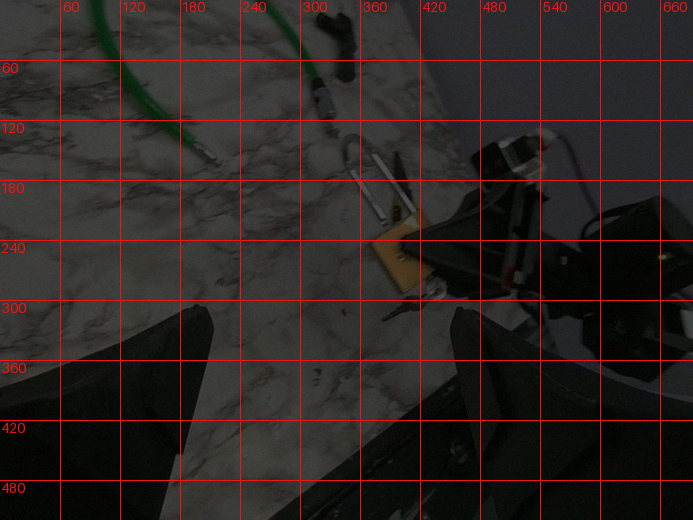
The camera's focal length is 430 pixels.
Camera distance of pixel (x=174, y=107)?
About 424 mm

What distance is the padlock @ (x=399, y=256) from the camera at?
About 313 mm

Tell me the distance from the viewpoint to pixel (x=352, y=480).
About 428 mm

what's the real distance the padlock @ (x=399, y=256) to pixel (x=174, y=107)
About 284 mm

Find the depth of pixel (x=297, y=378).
About 423 mm

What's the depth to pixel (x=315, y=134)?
About 555 mm

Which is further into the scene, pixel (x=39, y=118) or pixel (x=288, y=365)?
Pixel (x=288, y=365)

